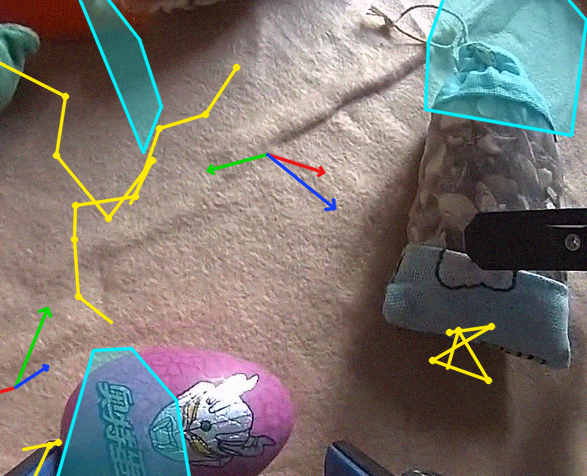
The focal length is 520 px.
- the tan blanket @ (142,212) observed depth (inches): 7.2
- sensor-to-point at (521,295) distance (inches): 6.6
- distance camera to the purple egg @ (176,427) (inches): 4.3
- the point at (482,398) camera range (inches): 7.5
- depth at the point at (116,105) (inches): 7.7
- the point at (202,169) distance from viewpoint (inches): 7.7
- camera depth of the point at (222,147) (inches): 7.9
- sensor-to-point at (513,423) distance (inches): 7.5
